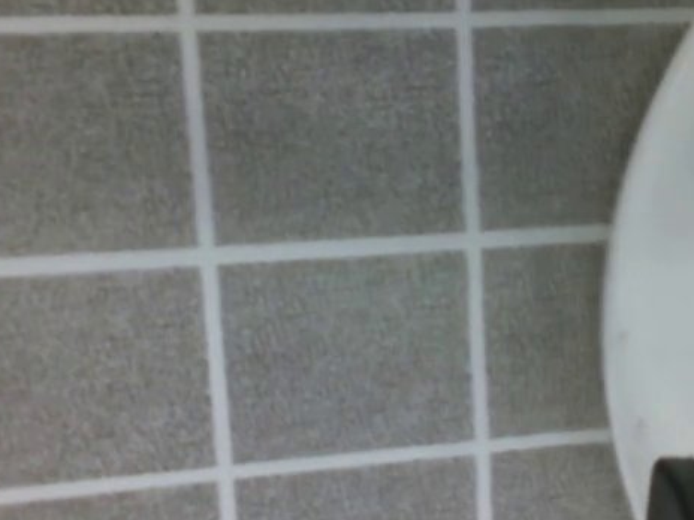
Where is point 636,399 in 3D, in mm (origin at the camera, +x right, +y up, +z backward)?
(56, -27, -172)

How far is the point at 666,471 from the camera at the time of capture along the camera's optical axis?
10.5cm

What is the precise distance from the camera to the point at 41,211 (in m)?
0.158

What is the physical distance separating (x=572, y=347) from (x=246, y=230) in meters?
0.065

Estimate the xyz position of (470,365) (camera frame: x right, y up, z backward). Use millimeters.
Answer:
(23, -20, -168)

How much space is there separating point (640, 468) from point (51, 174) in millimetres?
122

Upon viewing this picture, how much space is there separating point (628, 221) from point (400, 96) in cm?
5.0

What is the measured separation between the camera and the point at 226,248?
6.38 inches

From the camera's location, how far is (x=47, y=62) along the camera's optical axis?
0.516 feet

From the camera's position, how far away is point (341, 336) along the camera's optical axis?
6.50 inches

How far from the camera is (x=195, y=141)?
0.527 feet

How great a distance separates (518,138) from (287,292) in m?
0.051

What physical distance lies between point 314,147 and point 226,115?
16 mm

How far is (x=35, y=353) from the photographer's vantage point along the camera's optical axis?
158mm

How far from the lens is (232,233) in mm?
162

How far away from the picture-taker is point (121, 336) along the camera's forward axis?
0.525ft

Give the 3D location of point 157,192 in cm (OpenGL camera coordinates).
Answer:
(-3.3, 1.2, -16.0)
